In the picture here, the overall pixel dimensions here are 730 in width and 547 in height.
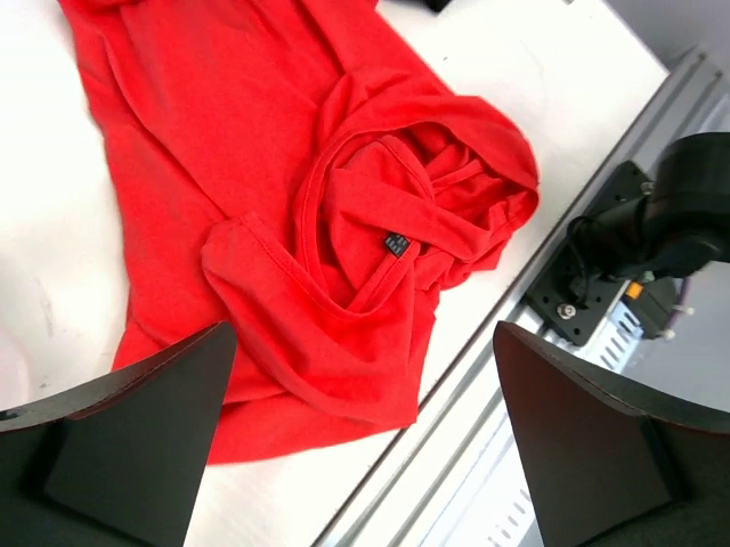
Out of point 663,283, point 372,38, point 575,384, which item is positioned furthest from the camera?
point 663,283

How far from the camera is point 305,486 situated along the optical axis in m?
0.31

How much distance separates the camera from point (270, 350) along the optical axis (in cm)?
27.0

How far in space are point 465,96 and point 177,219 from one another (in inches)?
9.94

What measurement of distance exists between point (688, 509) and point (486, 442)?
31.0 centimetres

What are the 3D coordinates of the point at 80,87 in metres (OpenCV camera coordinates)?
(-0.206, -0.139, 0.318)

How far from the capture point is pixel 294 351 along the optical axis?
27.1cm

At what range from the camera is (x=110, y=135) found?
1.014ft

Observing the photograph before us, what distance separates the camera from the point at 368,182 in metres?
0.30

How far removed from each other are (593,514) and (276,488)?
0.863ft

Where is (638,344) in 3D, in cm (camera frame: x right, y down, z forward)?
(25.4, 6.0, 41.6)

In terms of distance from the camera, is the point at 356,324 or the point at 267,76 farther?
the point at 267,76

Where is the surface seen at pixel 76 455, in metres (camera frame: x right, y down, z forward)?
(-0.046, 0.028, 0.070)

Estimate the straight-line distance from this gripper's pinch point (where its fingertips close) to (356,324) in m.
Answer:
0.14

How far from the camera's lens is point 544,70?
1.482 feet

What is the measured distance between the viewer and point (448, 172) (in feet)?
1.19

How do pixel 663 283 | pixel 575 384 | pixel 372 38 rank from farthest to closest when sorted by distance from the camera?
1. pixel 663 283
2. pixel 372 38
3. pixel 575 384

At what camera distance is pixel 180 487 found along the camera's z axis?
0.354 feet

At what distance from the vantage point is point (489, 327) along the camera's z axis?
1.229 feet

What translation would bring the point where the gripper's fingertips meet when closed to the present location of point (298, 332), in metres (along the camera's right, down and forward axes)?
(-0.040, 0.014, 0.118)

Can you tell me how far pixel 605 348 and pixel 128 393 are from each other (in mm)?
414

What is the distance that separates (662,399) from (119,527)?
10.4cm

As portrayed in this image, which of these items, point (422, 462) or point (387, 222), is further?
point (422, 462)

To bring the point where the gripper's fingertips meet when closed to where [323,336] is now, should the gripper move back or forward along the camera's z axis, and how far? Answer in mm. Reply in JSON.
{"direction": "forward", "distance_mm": 122}

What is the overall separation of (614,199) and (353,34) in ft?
0.94

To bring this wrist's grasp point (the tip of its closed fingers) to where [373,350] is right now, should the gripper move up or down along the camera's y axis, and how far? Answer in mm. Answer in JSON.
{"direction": "down", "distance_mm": 27}
